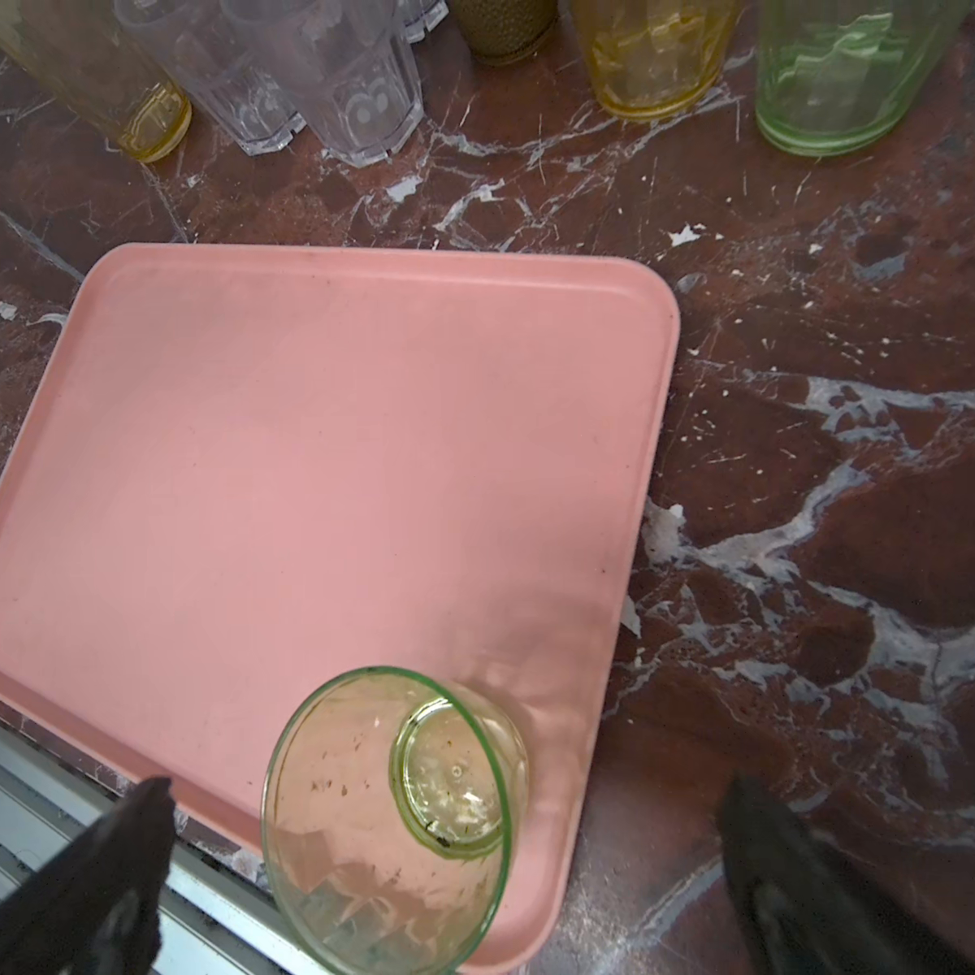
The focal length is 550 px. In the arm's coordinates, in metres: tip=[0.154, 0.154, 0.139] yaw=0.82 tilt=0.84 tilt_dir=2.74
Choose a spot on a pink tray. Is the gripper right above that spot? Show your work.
Pink tray: at (327, 472)
Spot straight below the gripper: (509, 762)
Error right in the picture: about -0.106 m
Error up in the picture: about 0.114 m
Picture right, in the arm's axes = (cos(yaw), sin(yaw)) = (cos(0.82), sin(0.82)) = (0.682, 0.731)
Picture up, in the arm's axes = (-sin(yaw), cos(yaw)) = (-0.731, 0.682)
Move = error right * picture right + error up * picture up = -0.106 * (0.682, 0.731) + 0.114 * (-0.731, 0.682) = (-0.156, 0.000) m
Target = tip + move = (0.154, 0.154) + (-0.156, 0.000) = (-0.002, 0.154) m
Length of the move = sqrt((-0.156)^2 + 0.000^2) = 0.156 m
Lined up (within 0.02 m)? 0.156 >= 0.02, so no
